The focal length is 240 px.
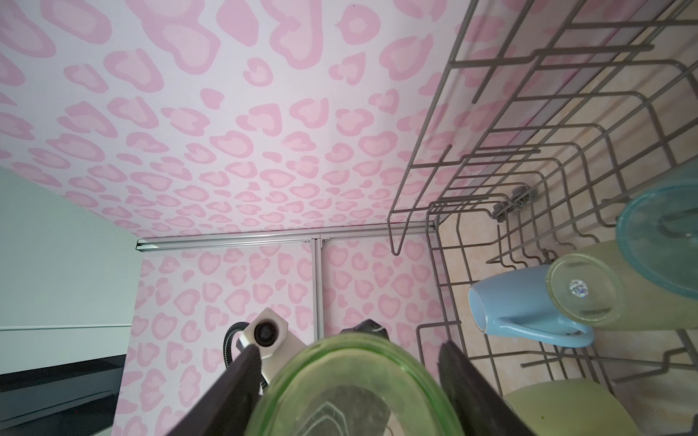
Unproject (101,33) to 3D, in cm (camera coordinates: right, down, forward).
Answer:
(-27.2, -19.4, 27.0)

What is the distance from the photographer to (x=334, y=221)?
2.555 ft

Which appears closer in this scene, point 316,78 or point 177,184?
point 316,78

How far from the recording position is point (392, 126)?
0.418 meters

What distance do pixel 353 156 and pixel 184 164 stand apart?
1.091 ft

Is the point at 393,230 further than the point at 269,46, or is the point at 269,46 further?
the point at 393,230

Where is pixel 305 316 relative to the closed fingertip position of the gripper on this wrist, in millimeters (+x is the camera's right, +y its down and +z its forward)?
(-126, 227, 651)

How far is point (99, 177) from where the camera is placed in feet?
1.639

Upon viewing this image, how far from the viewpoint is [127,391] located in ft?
2.173

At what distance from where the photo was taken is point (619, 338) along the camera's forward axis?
11.43 inches

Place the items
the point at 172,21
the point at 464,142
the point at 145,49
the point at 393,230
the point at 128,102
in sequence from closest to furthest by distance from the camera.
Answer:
1. the point at 172,21
2. the point at 145,49
3. the point at 128,102
4. the point at 464,142
5. the point at 393,230

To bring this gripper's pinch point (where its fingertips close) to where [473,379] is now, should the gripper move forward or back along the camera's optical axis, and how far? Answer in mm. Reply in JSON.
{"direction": "back", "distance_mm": 27}

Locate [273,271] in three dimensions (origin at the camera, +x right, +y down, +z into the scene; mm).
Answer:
(-236, 155, 784)

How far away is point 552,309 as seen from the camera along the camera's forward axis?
0.941 ft

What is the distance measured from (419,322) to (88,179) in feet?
2.897

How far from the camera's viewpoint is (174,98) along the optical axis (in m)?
0.349

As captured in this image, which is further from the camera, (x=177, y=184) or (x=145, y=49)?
(x=177, y=184)

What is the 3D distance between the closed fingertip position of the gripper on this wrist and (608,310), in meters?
0.218

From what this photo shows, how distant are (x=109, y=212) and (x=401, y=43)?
30.58 inches

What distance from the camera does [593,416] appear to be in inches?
9.80

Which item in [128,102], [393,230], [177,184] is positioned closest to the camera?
[128,102]

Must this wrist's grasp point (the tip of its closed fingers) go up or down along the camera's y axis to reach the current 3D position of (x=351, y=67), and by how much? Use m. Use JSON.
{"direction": "up", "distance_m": 0.237}

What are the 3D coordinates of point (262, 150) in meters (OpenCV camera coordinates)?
(-0.160, -0.121, 0.460)

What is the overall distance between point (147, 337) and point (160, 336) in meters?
0.037

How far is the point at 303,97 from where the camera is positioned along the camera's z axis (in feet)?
1.176

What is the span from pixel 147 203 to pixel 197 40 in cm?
47.7

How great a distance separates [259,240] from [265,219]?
0.098 metres
